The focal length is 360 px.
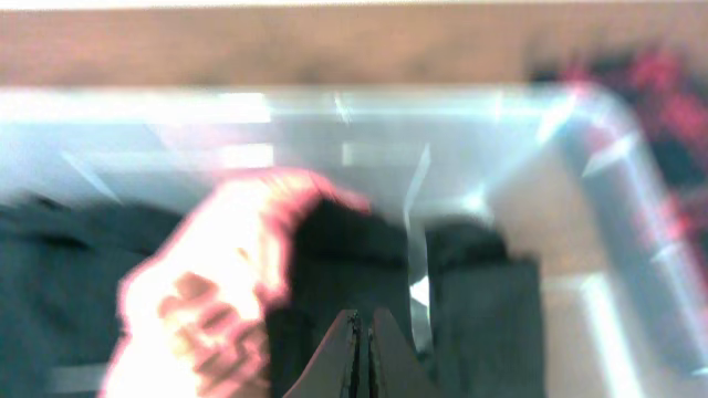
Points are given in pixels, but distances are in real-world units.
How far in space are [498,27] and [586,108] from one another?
238 millimetres

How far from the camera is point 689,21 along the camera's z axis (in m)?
0.44

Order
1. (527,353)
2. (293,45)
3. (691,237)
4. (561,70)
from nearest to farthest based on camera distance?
(527,353)
(691,237)
(293,45)
(561,70)

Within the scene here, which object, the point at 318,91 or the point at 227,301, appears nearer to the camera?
the point at 227,301

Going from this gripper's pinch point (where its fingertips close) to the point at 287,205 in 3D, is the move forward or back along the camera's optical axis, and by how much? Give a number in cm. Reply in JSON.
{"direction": "forward", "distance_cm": 10.9}

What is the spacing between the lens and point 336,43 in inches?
13.95

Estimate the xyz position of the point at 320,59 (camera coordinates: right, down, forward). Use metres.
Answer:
(-0.035, -0.135, 0.345)

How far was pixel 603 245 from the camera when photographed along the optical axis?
314mm

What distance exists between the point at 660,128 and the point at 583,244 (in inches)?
4.45

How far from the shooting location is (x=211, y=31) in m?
0.34

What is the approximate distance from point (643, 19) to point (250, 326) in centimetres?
54.6

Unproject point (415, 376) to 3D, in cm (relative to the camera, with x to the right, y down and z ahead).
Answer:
(1.0, 3.0, 6.1)

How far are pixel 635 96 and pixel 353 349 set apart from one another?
14.02 inches

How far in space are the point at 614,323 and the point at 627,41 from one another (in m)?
0.33

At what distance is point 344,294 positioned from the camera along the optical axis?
0.23 meters

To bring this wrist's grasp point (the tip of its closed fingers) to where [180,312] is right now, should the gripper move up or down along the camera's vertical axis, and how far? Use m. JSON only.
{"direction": "down", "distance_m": 0.026}

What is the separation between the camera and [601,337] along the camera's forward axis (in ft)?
0.93

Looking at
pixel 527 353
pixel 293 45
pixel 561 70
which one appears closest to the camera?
pixel 527 353

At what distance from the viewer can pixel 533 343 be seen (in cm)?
21.6

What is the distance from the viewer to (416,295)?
22.2cm

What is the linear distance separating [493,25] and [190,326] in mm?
406

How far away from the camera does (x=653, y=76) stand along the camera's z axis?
12.45 inches

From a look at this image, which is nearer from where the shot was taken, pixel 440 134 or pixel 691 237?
pixel 440 134

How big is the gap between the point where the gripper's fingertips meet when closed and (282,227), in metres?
0.12

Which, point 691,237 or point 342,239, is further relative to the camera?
point 691,237

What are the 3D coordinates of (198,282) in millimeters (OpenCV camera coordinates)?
(-85, 45, 193)

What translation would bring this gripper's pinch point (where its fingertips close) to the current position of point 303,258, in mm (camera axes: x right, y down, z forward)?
(-33, 4, 134)
